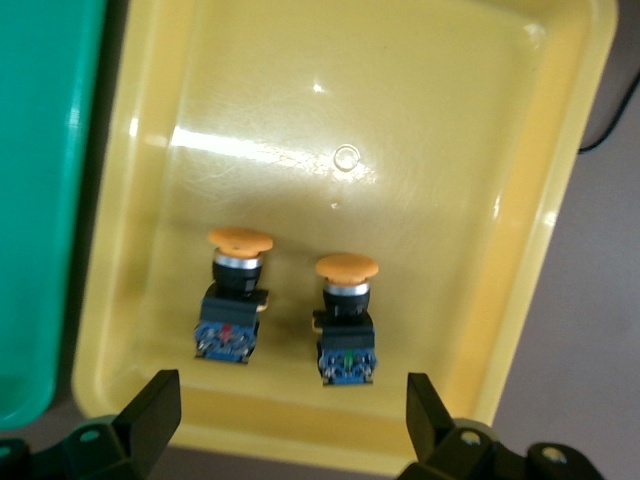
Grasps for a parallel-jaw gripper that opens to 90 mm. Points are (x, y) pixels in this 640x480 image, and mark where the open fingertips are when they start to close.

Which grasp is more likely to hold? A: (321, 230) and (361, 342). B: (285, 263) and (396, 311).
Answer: B

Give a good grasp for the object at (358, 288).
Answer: [[294, 316], [382, 317]]

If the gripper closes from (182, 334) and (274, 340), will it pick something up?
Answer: Yes

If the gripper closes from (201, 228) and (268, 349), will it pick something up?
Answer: Yes

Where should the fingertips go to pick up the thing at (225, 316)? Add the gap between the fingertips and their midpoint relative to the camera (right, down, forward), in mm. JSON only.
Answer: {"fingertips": [[191, 285], [285, 300]], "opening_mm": 60, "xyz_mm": [-54, 33, 249]}

